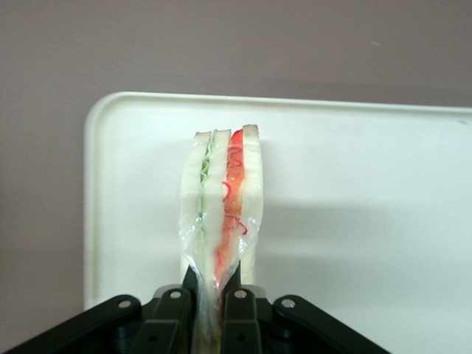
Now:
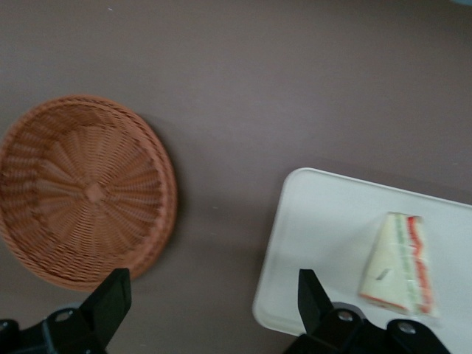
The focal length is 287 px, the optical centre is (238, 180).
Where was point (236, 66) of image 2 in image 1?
out of view
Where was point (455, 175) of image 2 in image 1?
[382, 63]
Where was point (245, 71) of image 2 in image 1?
out of view
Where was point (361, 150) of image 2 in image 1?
[218, 49]
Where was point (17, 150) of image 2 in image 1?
out of view
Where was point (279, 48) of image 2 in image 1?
out of view
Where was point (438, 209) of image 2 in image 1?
[367, 127]
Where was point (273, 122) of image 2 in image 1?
[57, 26]
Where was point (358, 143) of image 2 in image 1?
[210, 38]
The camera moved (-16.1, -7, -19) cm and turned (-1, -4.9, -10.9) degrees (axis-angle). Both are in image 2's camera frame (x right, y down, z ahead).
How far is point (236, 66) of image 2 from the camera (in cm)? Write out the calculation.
Match in image 1: out of view, so can't triangulate
Estimated depth ≈ 44.0 cm
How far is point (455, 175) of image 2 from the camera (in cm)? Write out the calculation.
Match in image 1: (382, 63)
Lens distortion: small
Corrected for the turn = (382, 63) rotated by (1, 4.9, 10.9) degrees = (437, 84)
Parallax in y = 84 - 175 = -91 px
Pixels from centre = 84 - 180 = -96 px
Depth = (focal length · move down - pixels from centre · move ahead) / parallax = (287 · (-7) - (-96) · (-19)) / (-91) = (-2009 - 1824) / (-91) = -3833 / (-91) = 42.1 cm
